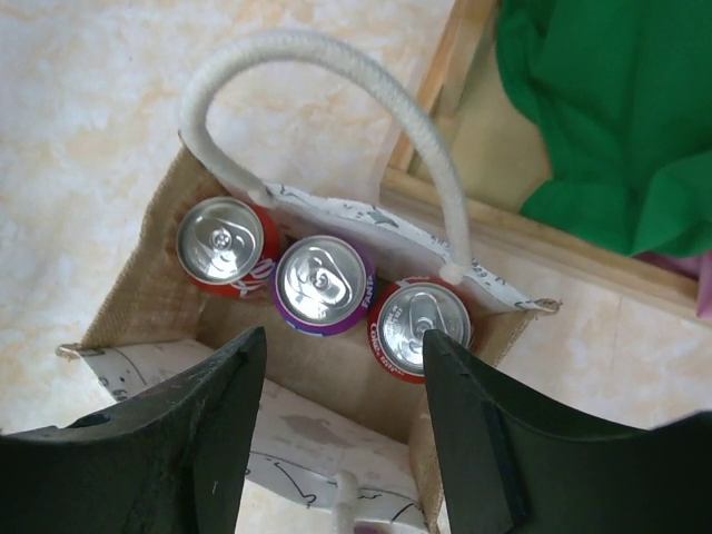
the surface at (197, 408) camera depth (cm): 8.0
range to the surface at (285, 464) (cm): 23.0
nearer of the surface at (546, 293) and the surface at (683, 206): surface at (683, 206)
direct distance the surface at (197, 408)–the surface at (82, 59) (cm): 46.8
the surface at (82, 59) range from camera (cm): 41.5
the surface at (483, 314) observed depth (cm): 26.5
